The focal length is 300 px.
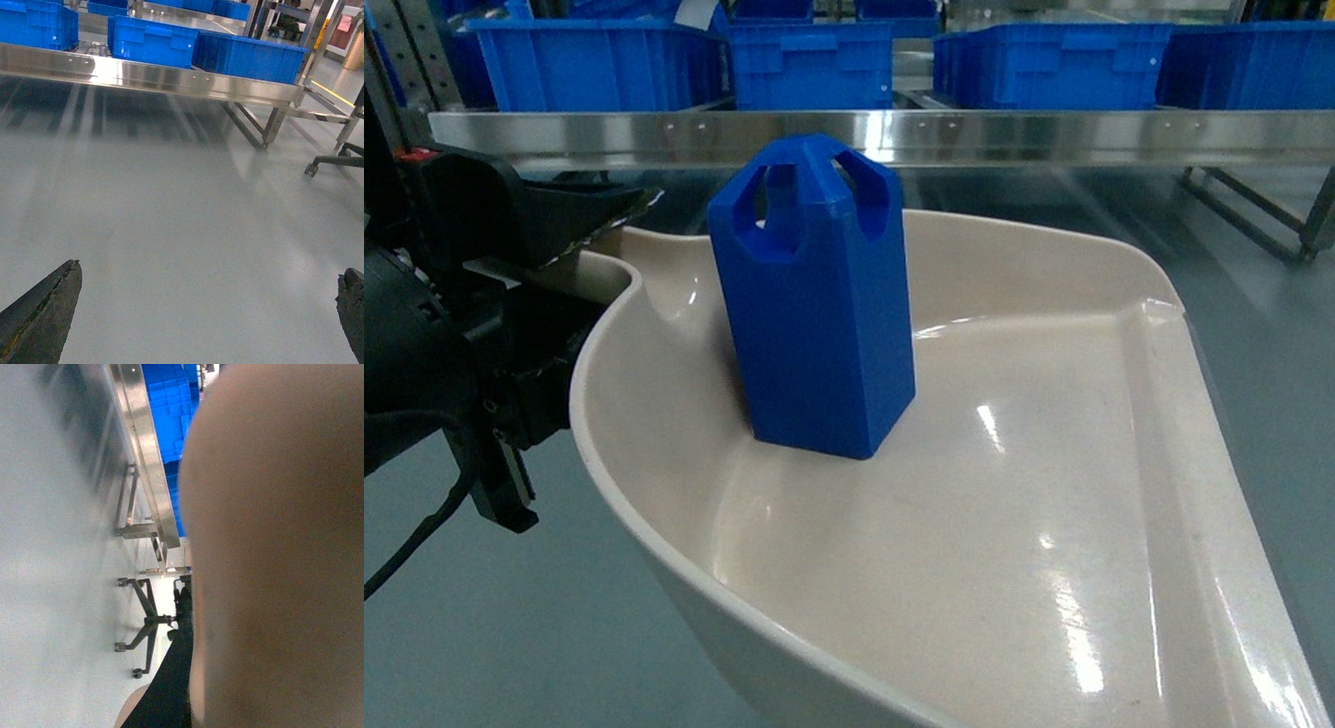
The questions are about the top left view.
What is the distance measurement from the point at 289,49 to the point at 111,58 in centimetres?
73.8

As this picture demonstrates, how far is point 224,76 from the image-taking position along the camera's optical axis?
124.6 centimetres

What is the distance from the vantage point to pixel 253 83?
129.9 cm

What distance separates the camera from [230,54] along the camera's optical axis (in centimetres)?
123.7

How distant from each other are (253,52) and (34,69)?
0.86 meters

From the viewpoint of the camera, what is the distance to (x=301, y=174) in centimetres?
166.3

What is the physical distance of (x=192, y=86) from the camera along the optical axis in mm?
1239

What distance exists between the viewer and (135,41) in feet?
3.79

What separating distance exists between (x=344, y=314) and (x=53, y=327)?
8.4 centimetres

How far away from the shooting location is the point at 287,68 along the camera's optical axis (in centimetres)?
136.1

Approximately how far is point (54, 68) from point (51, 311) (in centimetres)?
118.2

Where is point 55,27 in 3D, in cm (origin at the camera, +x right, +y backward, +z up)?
(-45.0, -106.3, 55.1)

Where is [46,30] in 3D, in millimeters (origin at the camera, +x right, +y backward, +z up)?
(-481, -1052, 538)

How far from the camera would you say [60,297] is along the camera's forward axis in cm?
8.0

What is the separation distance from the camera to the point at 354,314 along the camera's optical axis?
8.7 cm

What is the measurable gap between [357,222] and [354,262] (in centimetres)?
40.3

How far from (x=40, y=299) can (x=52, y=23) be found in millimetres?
1210

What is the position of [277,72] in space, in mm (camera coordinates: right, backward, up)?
(418, -1358, 480)
